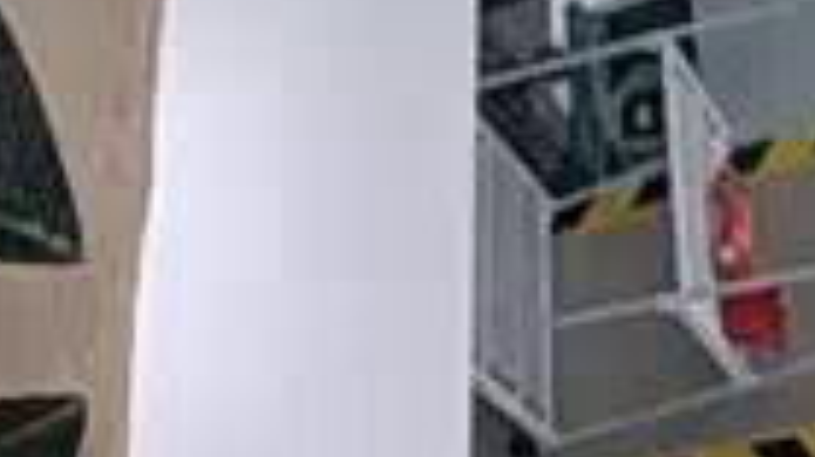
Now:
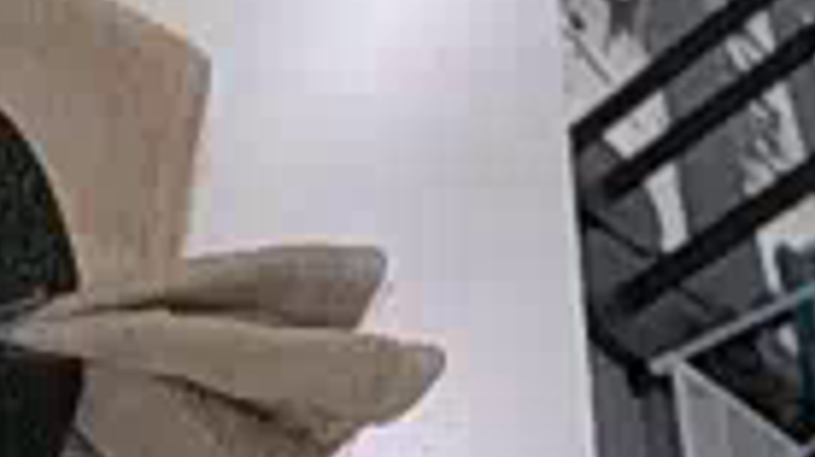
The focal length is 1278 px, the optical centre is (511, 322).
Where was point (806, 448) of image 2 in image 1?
[558, 203]
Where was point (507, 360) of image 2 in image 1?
[413, 93]
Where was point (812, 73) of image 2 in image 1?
out of view
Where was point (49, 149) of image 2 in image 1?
out of view
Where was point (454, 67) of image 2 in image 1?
out of view
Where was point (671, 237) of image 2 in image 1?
out of view
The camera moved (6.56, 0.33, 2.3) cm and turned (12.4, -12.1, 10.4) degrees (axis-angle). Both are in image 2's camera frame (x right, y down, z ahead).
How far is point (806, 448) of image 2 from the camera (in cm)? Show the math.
Match in image 1: (558, 203)
Lens distortion: small
Without the rotation = (558, 203) rotated by (-12.4, 12.1, -10.4) degrees = (837, 449)
Parallax in x = 837 - 806 = 31 px
Pixels from centre = 837 - 511 = 326 px
Depth = (focal length · move right - pixels from centre · move ahead) / parallax = (1278 · 6.56 - 326 · 2.3) / 31 = (8383.68 - 749.8) / 31 = 7633.88 / 31 = 246.3 cm
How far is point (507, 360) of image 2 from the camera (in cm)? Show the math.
Match in image 1: (413, 93)
Lens distortion: small
Without the rotation = (413, 93) rotated by (-12.4, 12.1, -10.4) degrees = (669, 368)
Parallax in x = 669 - 507 = 162 px
Pixels from centre = 669 - 511 = 158 px
Depth = (focal length · move right - pixels from centre · move ahead) / parallax = (1278 · 6.56 - 158 · 2.3) / 162 = (8383.68 - 363.4) / 162 = 8020.28 / 162 = 49.5 cm
